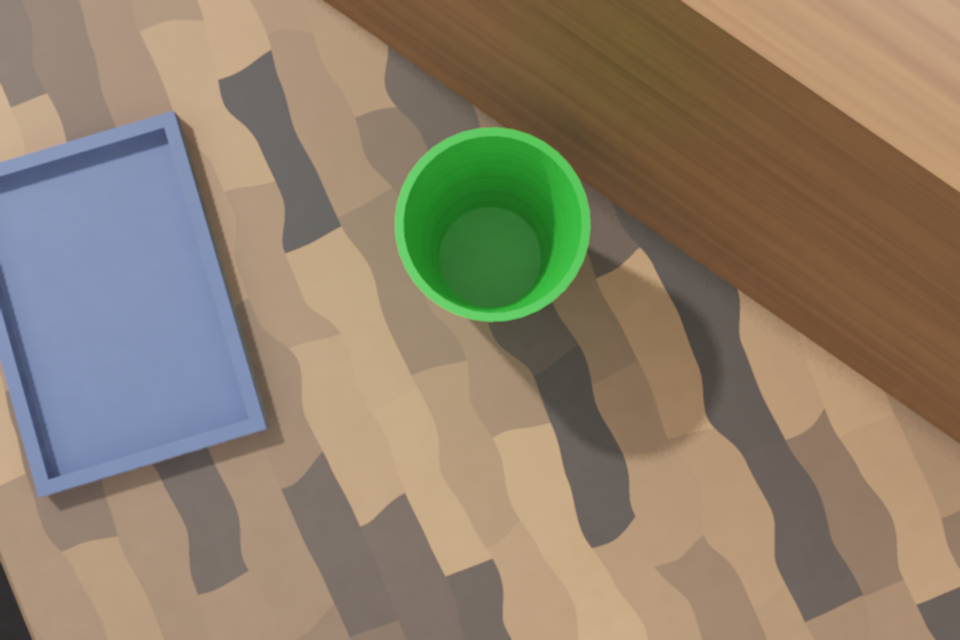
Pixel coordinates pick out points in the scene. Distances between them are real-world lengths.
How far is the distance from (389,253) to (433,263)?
35mm

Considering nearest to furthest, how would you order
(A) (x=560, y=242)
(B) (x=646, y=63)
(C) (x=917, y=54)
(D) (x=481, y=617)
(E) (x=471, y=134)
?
(C) (x=917, y=54), (B) (x=646, y=63), (E) (x=471, y=134), (A) (x=560, y=242), (D) (x=481, y=617)

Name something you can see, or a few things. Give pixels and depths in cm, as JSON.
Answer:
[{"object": "tray", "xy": [117, 308], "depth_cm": 62.7}]

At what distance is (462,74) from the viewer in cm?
59.6

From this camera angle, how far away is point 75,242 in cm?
63.0

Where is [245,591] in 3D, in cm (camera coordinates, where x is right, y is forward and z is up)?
(-9.8, 62.1, -11.3)

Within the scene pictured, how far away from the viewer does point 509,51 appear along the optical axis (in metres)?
0.514

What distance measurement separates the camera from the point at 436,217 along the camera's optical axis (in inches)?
23.46

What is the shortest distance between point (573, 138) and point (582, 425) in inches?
5.00

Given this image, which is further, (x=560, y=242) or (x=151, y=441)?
(x=151, y=441)

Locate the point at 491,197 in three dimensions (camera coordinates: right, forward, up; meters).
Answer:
(0.005, 0.615, 0.051)

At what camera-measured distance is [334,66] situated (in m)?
0.639

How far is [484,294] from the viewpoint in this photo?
0.627 metres

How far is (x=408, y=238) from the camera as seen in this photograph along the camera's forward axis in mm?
540

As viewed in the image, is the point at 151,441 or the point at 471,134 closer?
the point at 471,134

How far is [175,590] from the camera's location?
621 millimetres

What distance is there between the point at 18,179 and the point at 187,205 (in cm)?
7.5

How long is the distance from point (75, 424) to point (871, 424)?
0.335 metres
